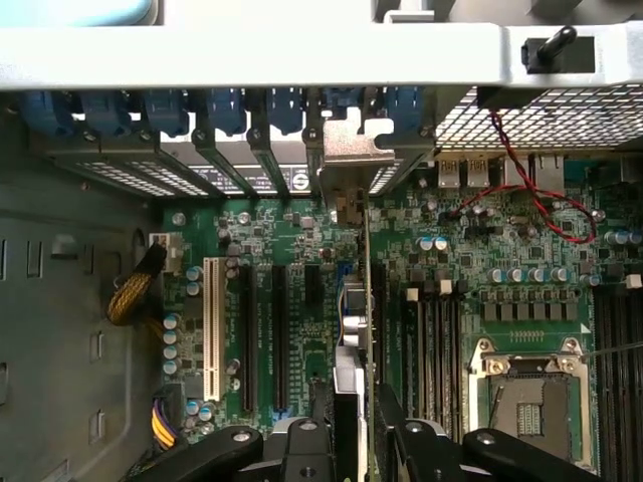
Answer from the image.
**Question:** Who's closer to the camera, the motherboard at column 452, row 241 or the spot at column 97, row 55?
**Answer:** spot at column 97, row 55

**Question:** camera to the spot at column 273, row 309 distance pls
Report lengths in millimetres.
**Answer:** 249

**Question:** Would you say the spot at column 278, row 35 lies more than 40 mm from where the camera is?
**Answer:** Yes

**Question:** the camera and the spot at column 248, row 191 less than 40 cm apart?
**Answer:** Yes

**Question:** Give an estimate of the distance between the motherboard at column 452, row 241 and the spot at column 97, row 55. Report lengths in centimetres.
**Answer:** 21.3

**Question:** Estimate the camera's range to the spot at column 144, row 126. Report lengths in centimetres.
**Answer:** 14.2

